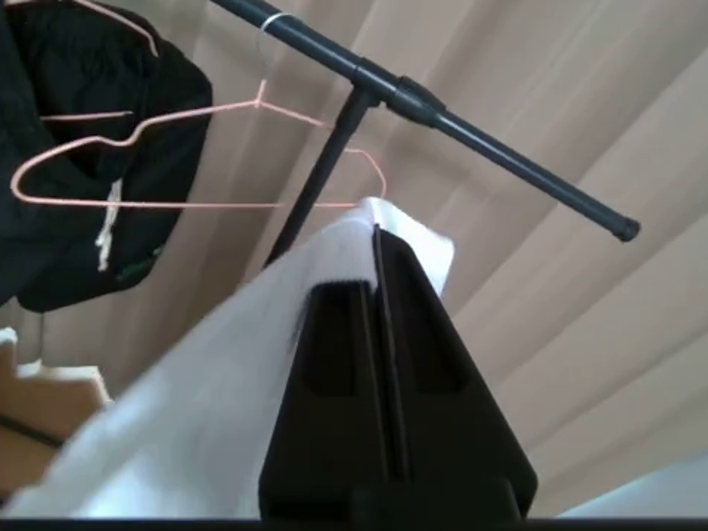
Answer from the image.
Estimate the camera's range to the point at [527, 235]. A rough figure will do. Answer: About 0.80 m.
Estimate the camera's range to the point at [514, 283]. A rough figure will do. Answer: About 0.86 m.
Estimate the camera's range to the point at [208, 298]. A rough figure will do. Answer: About 1.05 m.
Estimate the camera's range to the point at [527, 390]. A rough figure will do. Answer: About 1.01 m.
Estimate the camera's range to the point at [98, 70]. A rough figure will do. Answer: About 0.52 m.
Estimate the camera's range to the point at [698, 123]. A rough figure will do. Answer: About 0.65 m.
